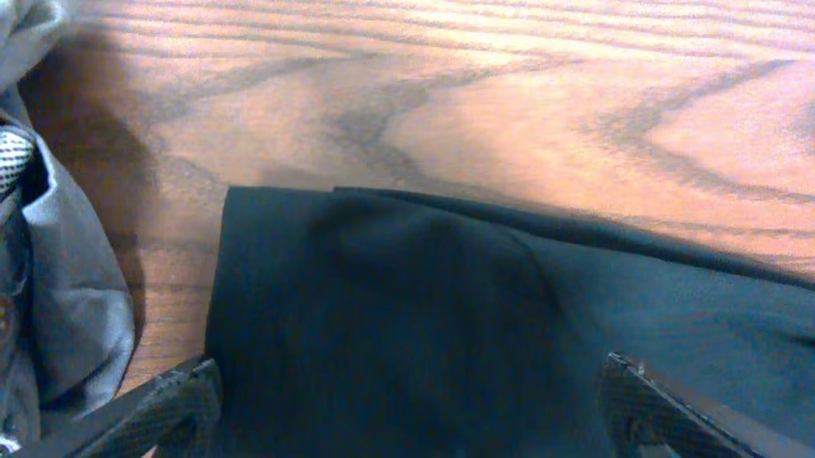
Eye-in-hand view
From the end effector fingertips to the black cloth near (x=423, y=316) it is 4.6 centimeters.
